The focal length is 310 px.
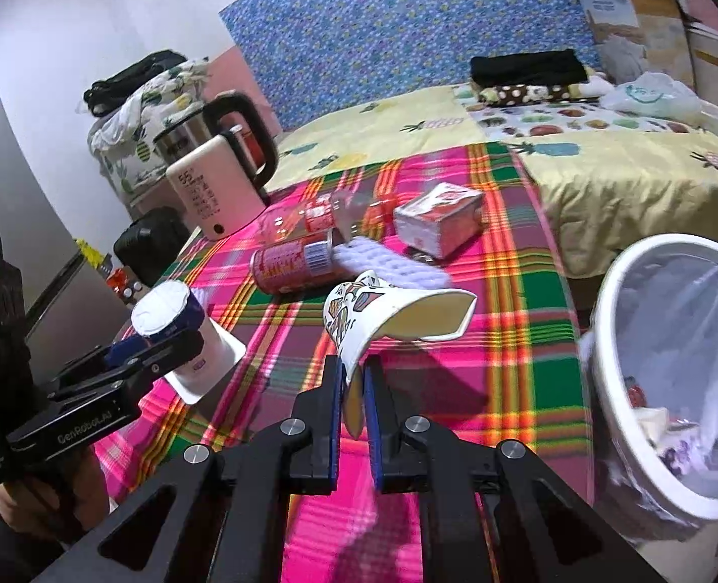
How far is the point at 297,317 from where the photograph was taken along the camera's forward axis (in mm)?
276

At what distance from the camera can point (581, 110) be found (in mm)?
618

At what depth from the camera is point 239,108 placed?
15.60 inches

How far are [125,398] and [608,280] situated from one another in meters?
0.300

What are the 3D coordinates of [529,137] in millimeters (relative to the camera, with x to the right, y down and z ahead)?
(391, -345, 566)

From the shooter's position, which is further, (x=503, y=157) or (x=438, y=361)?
(x=503, y=157)

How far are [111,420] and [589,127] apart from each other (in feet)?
3.039

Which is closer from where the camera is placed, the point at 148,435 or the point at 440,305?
the point at 440,305

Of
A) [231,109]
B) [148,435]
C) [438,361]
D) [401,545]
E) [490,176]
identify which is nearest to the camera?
[401,545]

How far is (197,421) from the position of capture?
22.1 cm

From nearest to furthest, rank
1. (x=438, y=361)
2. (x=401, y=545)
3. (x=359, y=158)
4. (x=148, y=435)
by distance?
(x=401, y=545)
(x=438, y=361)
(x=148, y=435)
(x=359, y=158)

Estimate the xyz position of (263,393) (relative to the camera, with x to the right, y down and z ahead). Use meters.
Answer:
(-0.073, 0.079, 0.224)

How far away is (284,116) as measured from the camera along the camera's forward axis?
53.69 inches

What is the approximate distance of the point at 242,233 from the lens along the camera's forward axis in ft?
1.528

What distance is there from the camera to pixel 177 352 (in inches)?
6.09

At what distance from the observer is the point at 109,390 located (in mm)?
100

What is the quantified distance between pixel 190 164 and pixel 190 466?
1.546ft

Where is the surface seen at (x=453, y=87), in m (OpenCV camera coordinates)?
(0.402, -0.846, 1.052)

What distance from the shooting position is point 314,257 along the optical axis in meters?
0.261

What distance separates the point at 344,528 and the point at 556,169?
22.99 inches

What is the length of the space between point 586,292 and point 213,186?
0.737 metres

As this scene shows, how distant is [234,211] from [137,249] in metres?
0.745
